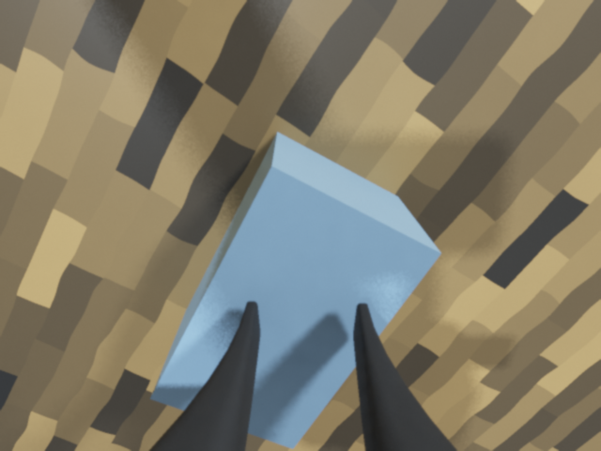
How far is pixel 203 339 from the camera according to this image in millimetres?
118

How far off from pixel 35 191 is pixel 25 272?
0.037m

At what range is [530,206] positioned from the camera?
0.508 ft

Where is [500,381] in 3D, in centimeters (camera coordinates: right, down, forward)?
(9.8, 7.6, 19.1)

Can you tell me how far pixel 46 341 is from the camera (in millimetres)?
175

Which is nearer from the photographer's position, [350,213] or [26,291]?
[350,213]

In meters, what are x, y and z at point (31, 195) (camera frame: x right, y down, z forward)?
(-0.101, -0.011, 0.148)

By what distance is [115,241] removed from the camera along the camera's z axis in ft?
0.513

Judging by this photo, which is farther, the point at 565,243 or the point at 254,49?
the point at 565,243

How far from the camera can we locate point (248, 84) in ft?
0.441

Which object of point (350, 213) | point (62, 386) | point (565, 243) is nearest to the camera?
point (350, 213)

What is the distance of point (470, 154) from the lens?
0.479 ft

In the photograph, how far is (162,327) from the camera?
17.4 cm

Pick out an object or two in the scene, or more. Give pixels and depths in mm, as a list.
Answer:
- block (299, 286): 111 mm

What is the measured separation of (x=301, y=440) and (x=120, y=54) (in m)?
0.193

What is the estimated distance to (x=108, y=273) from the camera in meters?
0.162

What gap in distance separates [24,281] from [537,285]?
217 millimetres

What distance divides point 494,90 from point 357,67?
4.9cm
